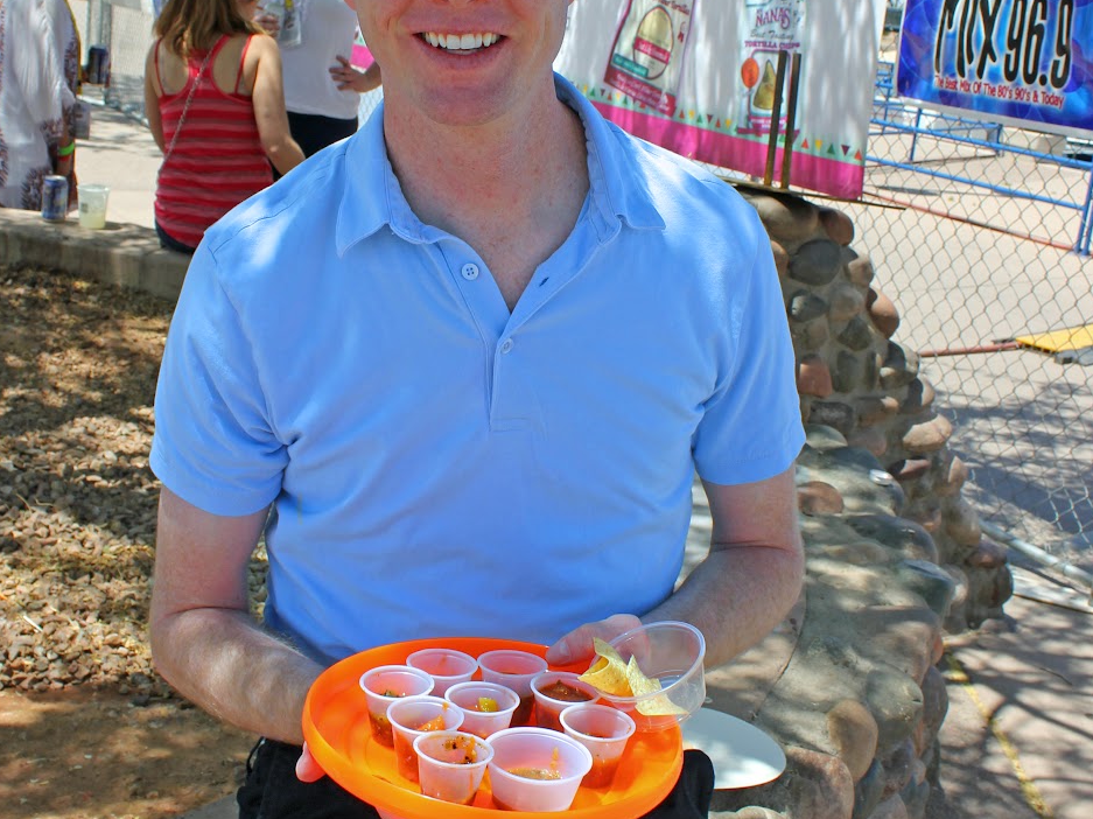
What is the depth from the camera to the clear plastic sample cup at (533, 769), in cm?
147.0
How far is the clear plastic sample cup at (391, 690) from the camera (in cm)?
157.0
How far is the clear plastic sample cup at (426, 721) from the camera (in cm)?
150.0
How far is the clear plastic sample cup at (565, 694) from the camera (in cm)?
157.6
